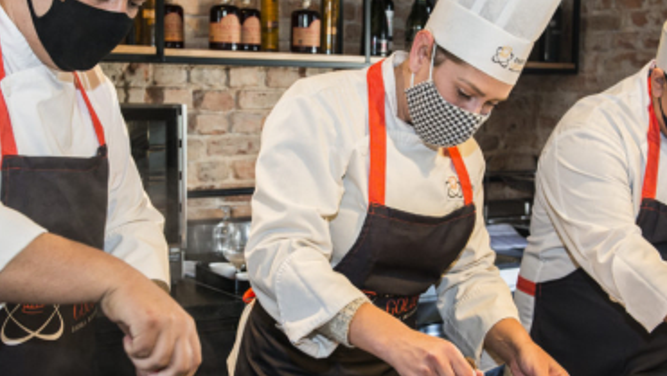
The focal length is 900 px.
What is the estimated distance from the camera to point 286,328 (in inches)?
65.5

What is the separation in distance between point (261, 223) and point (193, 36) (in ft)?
6.43

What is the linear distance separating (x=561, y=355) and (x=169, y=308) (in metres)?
1.46

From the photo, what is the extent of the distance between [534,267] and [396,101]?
703 mm

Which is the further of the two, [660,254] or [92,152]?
[660,254]

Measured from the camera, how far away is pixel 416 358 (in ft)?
4.88

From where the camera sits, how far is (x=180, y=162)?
10.4 ft

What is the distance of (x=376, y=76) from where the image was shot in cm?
196

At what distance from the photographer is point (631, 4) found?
412 centimetres

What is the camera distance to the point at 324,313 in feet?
5.32

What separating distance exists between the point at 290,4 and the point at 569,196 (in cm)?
192

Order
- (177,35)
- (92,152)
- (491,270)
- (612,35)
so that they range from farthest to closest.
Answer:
(612,35) → (177,35) → (491,270) → (92,152)

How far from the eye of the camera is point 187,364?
108cm

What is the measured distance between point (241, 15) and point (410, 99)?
5.86ft

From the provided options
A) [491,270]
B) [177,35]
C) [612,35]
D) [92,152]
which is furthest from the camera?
[612,35]

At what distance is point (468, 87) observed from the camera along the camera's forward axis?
1789 mm

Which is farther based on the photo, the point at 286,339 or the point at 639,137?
the point at 639,137

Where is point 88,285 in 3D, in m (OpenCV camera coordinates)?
(-0.30, 0.12, 1.09)

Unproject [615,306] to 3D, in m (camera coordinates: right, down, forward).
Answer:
(0.69, 0.29, 2.22)

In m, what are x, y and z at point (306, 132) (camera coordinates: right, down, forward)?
(-0.05, -0.11, 1.81)

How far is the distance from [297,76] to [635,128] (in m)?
1.90

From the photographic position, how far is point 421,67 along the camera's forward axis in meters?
1.87

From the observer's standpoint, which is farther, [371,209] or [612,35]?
[612,35]
